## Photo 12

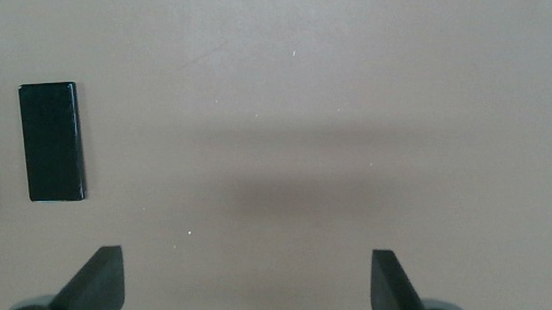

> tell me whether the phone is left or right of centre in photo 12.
left
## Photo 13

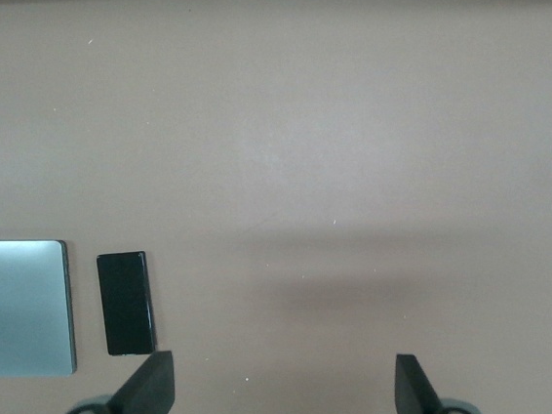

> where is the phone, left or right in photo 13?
left
